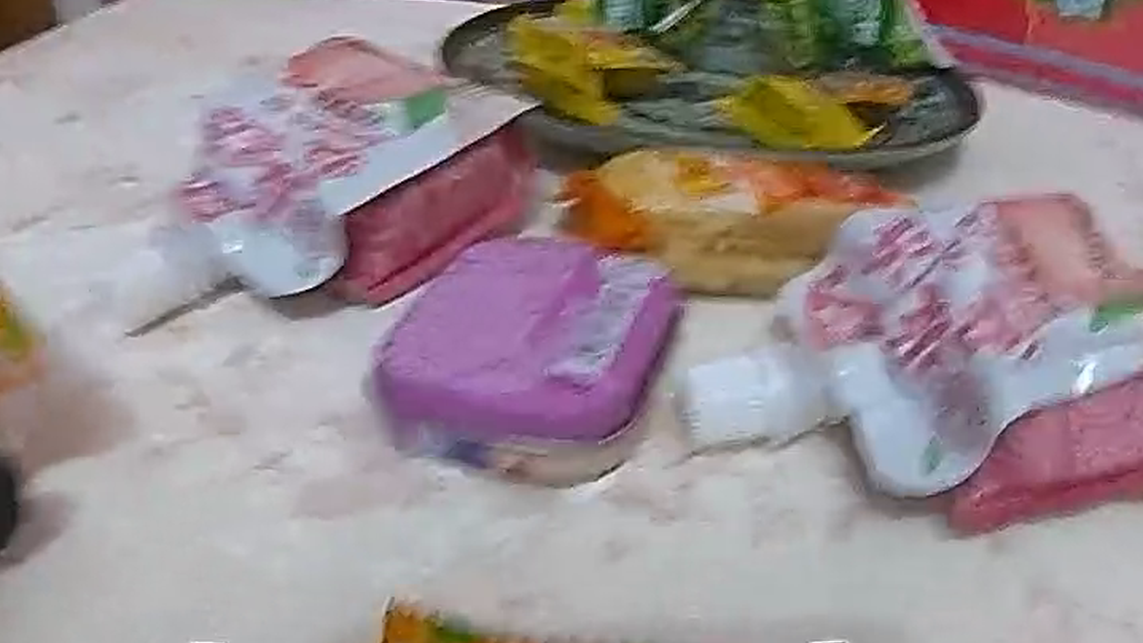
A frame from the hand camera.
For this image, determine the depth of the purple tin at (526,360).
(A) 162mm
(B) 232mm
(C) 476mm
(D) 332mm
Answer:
A
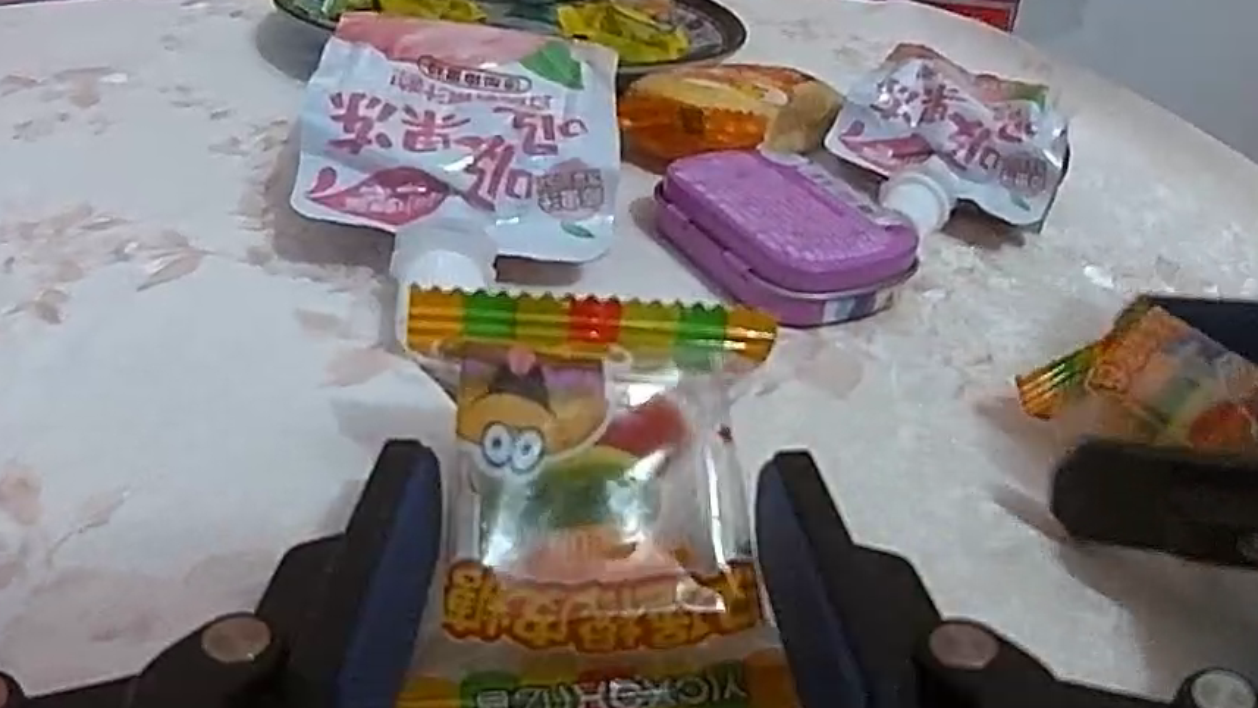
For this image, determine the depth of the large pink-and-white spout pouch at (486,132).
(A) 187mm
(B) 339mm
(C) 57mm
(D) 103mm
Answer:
A
